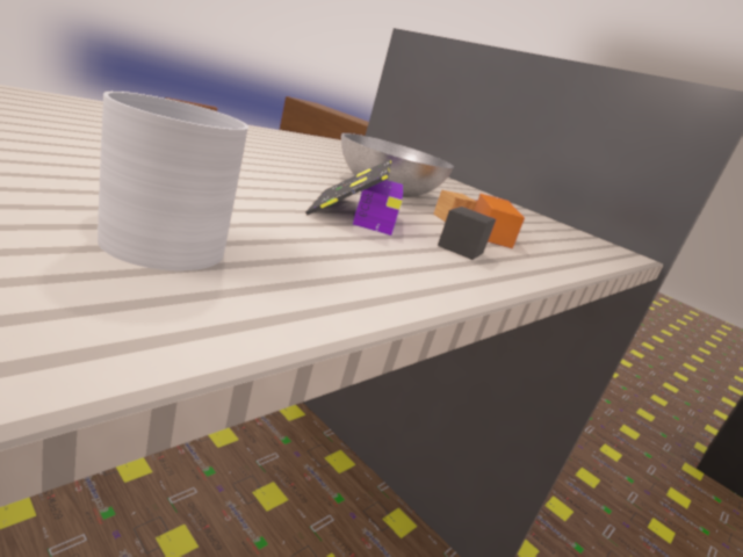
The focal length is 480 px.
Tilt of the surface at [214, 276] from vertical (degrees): 90
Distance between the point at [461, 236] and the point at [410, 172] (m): 0.19
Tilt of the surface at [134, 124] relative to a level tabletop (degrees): 90
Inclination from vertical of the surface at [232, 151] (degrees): 1
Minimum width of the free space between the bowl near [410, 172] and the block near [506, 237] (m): 0.06
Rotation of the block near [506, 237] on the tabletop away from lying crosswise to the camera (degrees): 87
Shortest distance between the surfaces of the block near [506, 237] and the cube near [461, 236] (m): 0.06
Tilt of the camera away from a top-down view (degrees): 69
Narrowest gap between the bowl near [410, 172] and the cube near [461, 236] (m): 0.14
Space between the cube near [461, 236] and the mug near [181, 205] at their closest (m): 0.26
